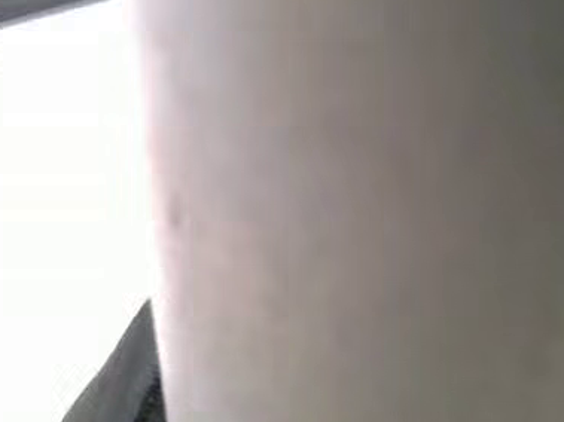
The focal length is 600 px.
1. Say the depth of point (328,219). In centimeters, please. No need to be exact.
5 cm
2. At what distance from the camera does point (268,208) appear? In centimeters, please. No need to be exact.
5 cm
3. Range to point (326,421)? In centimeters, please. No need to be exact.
5 cm
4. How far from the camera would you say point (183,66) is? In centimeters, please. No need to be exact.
5 cm
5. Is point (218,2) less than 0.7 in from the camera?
no
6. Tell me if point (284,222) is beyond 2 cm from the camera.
yes
